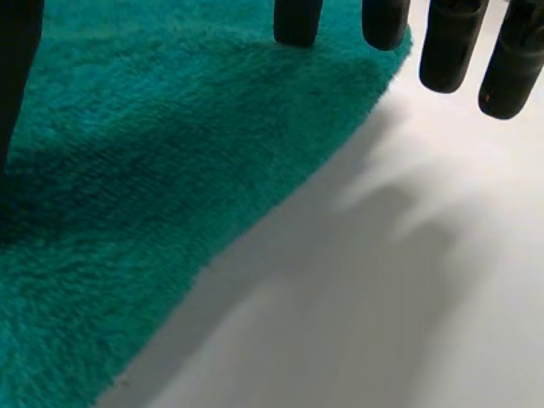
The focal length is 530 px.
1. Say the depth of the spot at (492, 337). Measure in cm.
17.7 centimeters.
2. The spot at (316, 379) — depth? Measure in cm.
15.5 centimeters, roughly.
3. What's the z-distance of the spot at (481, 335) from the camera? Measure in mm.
I'd estimate 176 millimeters.
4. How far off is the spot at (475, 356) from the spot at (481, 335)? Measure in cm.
~1.0 centimeters
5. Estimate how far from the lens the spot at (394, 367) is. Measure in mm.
The camera is 162 millimeters from the spot at (394, 367).
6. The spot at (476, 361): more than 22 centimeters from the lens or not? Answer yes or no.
No
